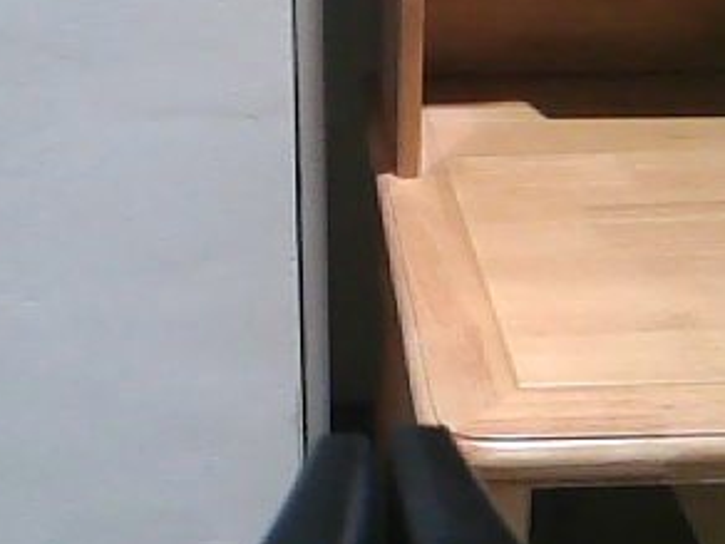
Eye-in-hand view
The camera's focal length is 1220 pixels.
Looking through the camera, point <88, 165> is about 30.4 in away.
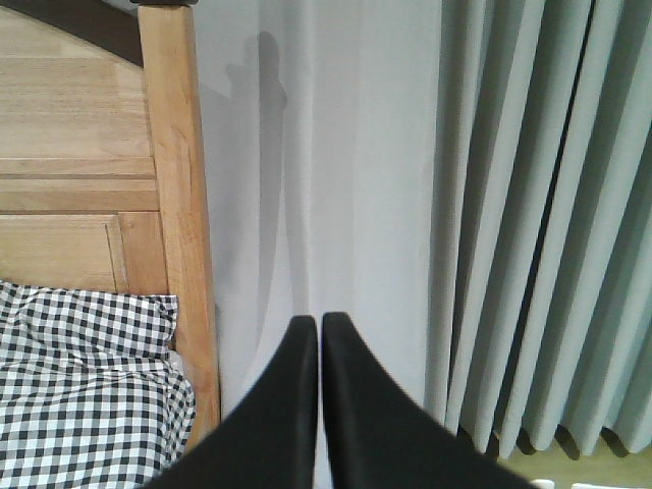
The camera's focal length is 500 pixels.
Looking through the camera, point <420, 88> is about 32.8 in away.
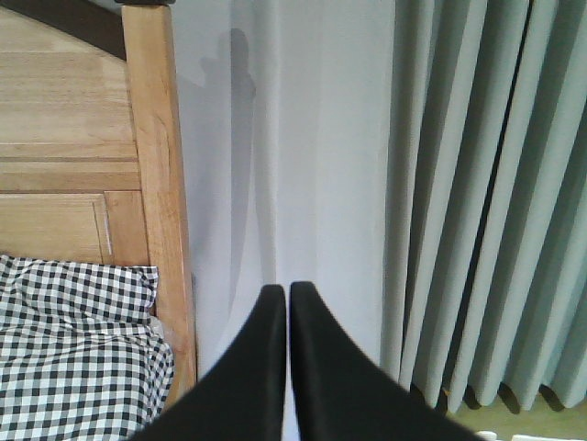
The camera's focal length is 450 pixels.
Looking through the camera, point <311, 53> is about 32.9 in away.
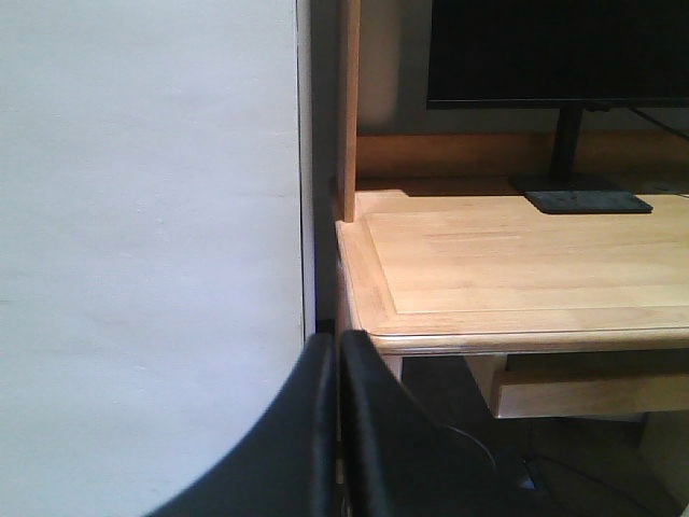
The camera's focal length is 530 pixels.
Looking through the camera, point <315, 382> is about 3.6 in away.
